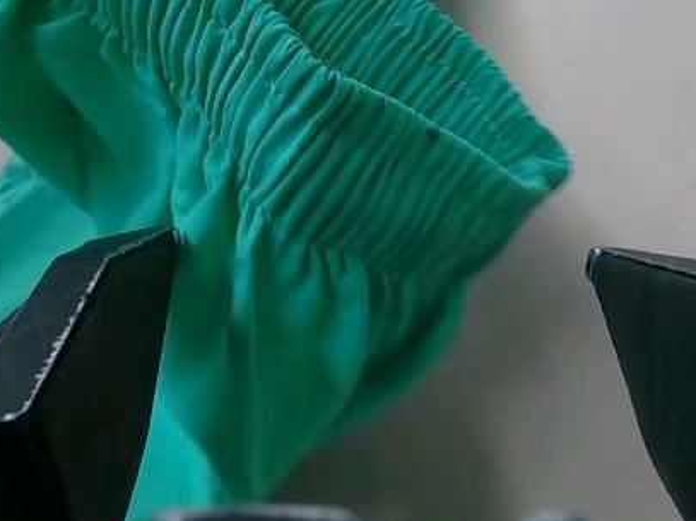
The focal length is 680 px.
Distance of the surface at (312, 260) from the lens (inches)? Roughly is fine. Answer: It's 4 in away.
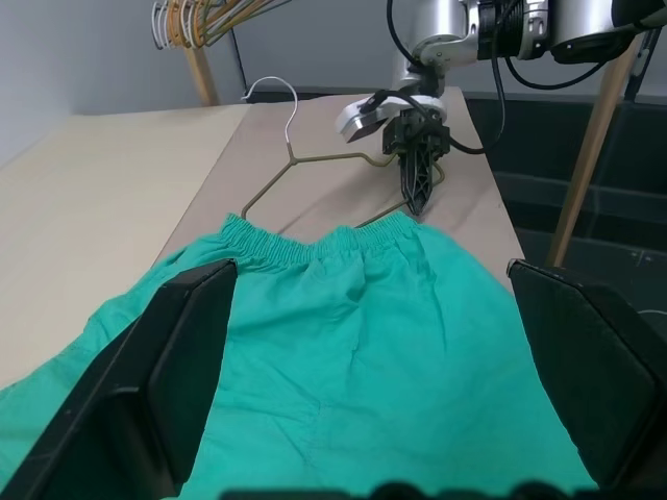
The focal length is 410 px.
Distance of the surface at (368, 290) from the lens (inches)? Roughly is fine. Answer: It's 14 in away.
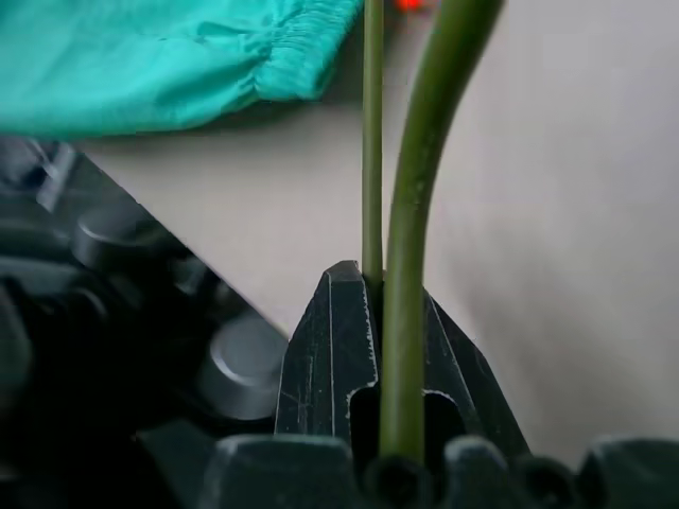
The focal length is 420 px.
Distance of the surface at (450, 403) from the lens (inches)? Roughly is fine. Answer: It's 2 in away.
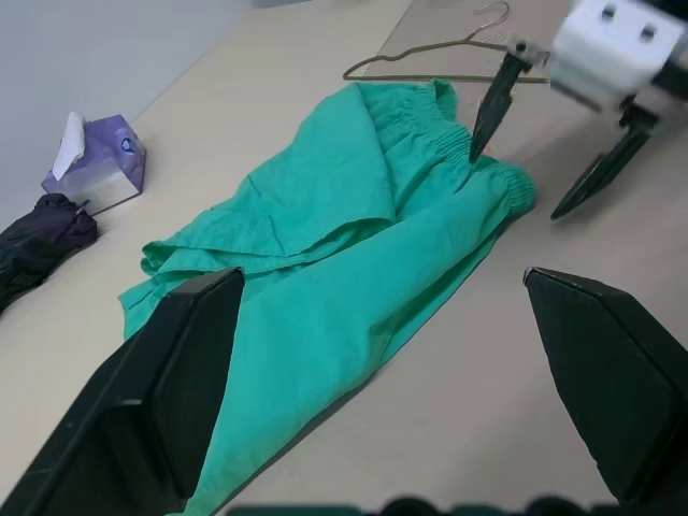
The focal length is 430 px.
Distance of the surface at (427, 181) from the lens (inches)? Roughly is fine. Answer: It's 14 in away.
